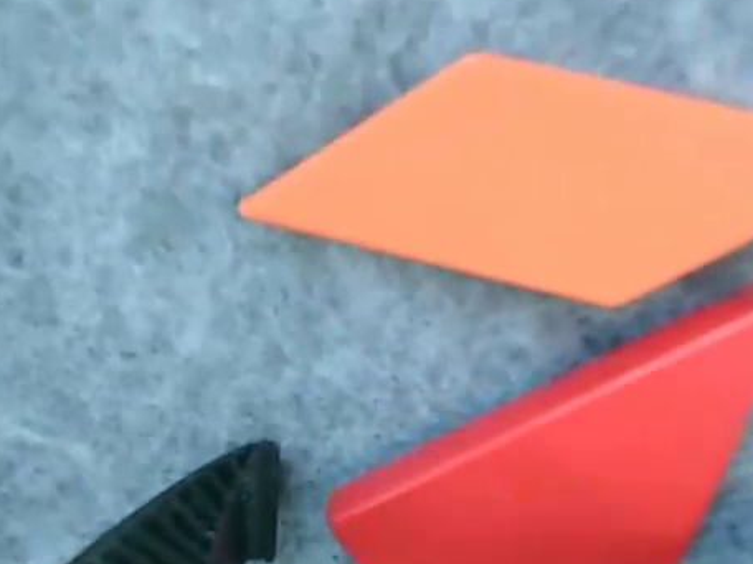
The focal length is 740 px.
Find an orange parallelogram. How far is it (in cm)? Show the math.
Pixel: (555, 177)
Endpoints: (518, 286), (565, 70)
Apparent size = sqrt((565 - 518)^2 + (286 - 70)^2) = 221 px
Physical size: about 2.5 cm
Distance = focal length * physical size / apparent size = 740 * 2.5 / 221 = 8.4 cm
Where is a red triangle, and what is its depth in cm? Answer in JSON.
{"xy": [605, 469], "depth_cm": 9.7}
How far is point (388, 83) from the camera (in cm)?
9.4
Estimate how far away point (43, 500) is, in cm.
12.4
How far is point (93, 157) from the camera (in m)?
0.103
